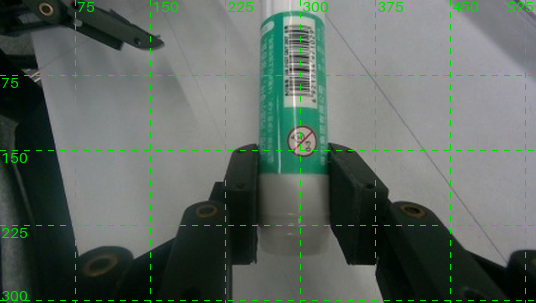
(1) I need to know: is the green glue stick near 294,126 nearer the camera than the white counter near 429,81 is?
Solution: yes
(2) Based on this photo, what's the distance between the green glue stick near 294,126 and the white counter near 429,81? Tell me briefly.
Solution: ~10.9 cm
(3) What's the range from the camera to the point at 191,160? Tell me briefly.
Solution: Somewhere near 16.0 cm.
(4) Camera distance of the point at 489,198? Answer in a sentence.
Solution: The camera is 12.6 cm from the point at 489,198.
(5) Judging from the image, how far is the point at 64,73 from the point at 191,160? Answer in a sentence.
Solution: It comes to 12.3 cm.
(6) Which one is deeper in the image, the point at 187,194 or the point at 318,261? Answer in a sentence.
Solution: The point at 187,194 is deeper.
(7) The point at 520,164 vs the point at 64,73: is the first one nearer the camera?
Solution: yes
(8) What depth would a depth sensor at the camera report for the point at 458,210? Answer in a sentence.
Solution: I'd estimate 12.7 cm.
